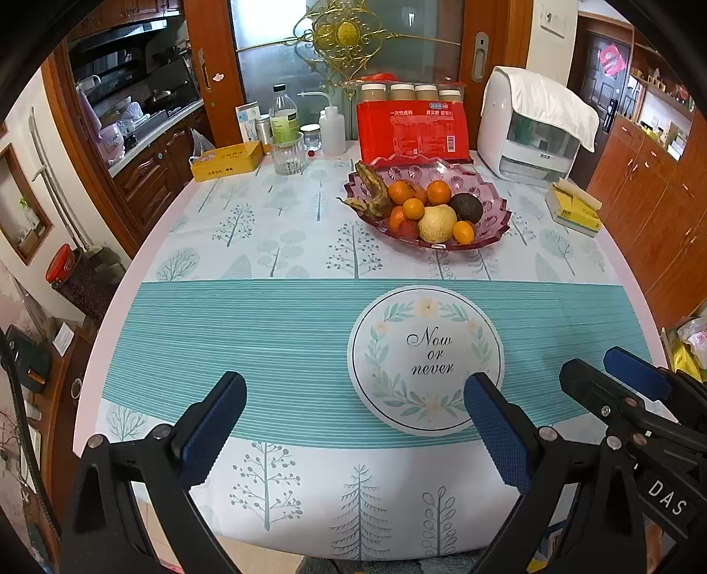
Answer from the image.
Q: If I'm looking through this camera, how far away is the spot at (219, 340) (mm)?
A: ~338mm.
Q: I want to know how far the spot at (461, 247) is from the camera. (in mm)
A: ~330mm.
Q: How far away does the spot at (304, 103) sit from the point where this was shot (mm)?
A: ~569mm.
Q: From this vantage point, how far off is the spot at (321, 497) (mm)?
A: ~229mm.
Q: how far away is the spot at (323, 473) from the spot at (219, 340)
(in mm)
A: ~218mm.
Q: Report the depth value at the spot at (323, 473). (in mm)
A: ~245mm.
